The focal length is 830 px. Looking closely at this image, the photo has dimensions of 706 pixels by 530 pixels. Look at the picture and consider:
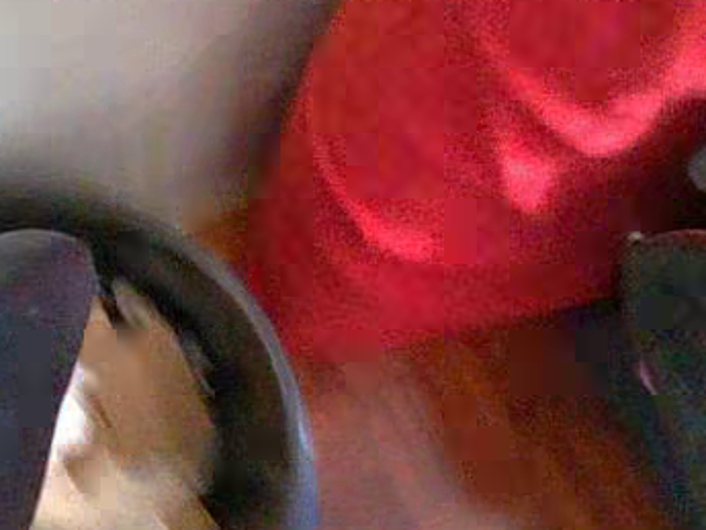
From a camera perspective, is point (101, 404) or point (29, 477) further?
point (101, 404)

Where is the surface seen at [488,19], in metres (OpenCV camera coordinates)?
(0.051, -0.094, 0.313)

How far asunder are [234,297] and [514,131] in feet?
0.59

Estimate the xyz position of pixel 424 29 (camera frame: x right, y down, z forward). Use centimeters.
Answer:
(2.9, -9.8, 34.0)

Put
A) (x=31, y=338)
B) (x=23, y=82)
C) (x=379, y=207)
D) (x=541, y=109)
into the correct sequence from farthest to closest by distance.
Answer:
(x=379, y=207) → (x=23, y=82) → (x=541, y=109) → (x=31, y=338)

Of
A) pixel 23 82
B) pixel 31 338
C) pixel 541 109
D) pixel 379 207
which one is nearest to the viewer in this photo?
pixel 31 338

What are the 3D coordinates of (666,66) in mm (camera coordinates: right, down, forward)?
(107, -69, 286)

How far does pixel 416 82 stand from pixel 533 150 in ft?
0.20

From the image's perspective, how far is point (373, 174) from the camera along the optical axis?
44.0 centimetres

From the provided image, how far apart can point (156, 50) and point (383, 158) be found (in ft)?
0.47

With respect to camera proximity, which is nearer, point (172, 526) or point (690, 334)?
point (690, 334)

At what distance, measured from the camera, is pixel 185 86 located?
0.52 m

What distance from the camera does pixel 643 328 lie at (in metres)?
0.10

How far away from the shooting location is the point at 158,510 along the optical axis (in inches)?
20.82

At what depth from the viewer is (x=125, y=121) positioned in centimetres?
52.0

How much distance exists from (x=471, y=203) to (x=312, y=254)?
0.15 metres

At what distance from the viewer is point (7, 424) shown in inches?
2.79

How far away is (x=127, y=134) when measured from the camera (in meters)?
0.54

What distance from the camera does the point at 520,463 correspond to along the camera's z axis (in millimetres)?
800

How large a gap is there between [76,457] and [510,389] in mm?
436

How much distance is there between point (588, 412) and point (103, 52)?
604 millimetres

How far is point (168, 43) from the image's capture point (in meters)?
0.45

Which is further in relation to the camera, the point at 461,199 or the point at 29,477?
the point at 461,199
